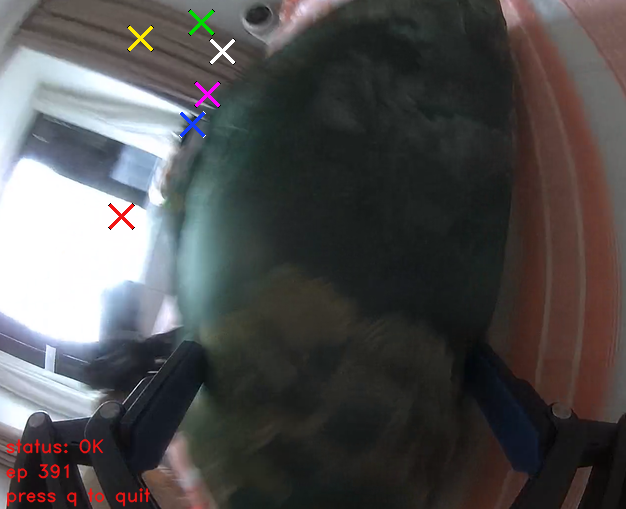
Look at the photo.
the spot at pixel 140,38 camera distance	1.41 m
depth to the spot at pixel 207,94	1.69 m
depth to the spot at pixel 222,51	1.72 m
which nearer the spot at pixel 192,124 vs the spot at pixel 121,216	The spot at pixel 192,124
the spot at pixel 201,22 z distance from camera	1.61 m
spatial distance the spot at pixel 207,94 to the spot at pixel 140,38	0.69 m
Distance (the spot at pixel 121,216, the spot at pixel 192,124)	0.98 m
